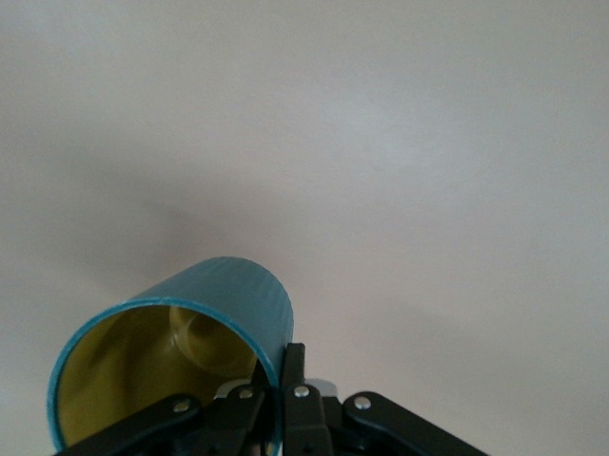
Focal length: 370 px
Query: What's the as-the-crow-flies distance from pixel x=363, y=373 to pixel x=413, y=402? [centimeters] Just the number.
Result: 7.6
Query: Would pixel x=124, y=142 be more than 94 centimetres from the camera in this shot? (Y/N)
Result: N
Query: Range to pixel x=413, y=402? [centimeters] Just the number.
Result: 46.2
